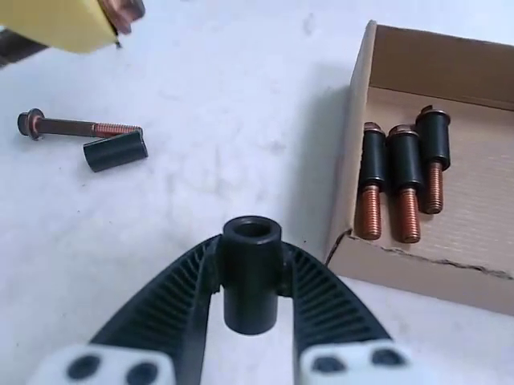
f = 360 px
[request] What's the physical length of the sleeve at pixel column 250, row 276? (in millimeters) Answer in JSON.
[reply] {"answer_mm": 42}
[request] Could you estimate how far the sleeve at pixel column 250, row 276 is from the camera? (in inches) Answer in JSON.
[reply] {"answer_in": 4.6}
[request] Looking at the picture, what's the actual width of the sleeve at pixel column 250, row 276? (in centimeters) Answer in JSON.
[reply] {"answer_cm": 2.1}
